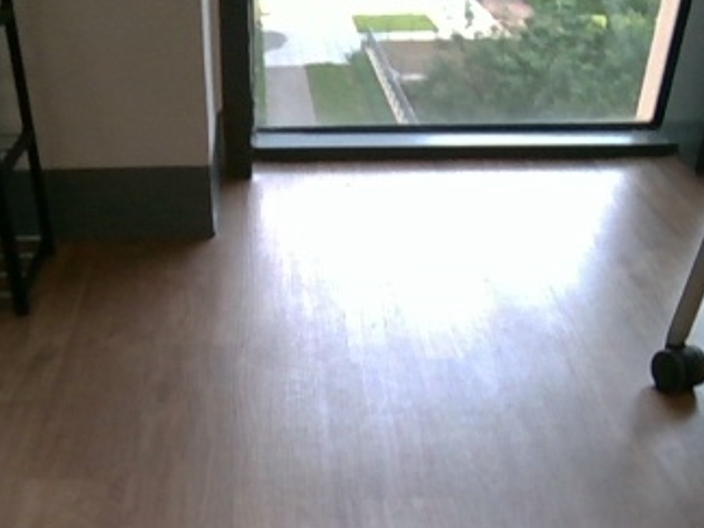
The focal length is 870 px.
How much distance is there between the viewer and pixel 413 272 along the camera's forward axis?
1299 mm

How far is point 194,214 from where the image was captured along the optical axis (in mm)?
1364

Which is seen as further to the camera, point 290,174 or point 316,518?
point 290,174

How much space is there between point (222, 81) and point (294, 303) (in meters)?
0.510

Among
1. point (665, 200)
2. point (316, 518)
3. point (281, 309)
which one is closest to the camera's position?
point (316, 518)

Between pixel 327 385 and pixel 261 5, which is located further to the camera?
pixel 261 5

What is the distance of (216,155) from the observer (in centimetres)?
144.9

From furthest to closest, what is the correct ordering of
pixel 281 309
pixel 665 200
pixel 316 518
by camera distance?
pixel 665 200 > pixel 281 309 > pixel 316 518

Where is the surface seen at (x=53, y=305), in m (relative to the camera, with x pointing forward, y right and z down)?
(1.184, -0.419, 0.057)

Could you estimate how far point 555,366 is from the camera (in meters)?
1.078

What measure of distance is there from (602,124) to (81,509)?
1.376 metres

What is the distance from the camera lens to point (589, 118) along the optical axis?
1.823 m

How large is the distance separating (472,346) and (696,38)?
929 millimetres

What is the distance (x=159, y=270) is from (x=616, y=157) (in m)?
0.974

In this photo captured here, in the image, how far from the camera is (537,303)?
122.6 cm

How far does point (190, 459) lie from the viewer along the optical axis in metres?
0.883

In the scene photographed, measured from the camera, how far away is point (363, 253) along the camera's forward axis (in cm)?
135.7

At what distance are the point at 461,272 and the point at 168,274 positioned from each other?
43.5 centimetres

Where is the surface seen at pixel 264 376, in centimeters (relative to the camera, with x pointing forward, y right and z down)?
(103.2, -10.7, 13.7)

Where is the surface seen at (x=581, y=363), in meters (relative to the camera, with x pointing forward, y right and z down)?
(1.086, 0.280, 0.125)

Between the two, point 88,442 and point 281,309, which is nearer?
point 88,442

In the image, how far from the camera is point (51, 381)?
1.006 m

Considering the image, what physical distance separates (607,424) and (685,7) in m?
1.066
